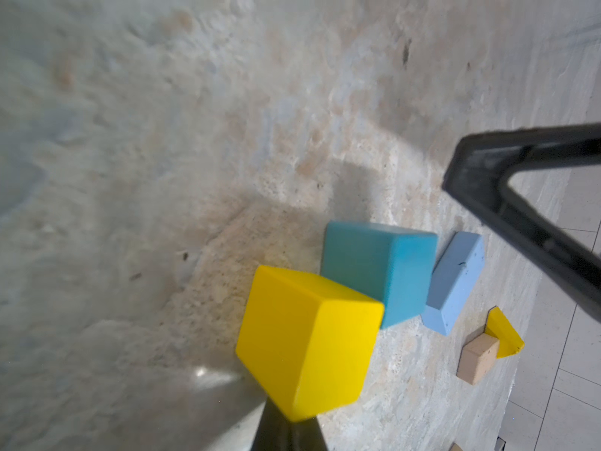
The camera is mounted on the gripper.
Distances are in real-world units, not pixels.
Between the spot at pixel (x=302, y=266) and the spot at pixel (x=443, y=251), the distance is 13.0 centimeters.
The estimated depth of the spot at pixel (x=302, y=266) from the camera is 9.5 centimeters.
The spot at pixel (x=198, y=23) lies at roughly 6.2 centimeters from the camera.
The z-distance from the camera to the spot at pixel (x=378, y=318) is 7.5 centimeters.
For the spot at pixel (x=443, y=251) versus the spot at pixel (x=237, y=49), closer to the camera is the spot at pixel (x=237, y=49).
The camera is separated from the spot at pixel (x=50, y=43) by 4.6 centimeters.
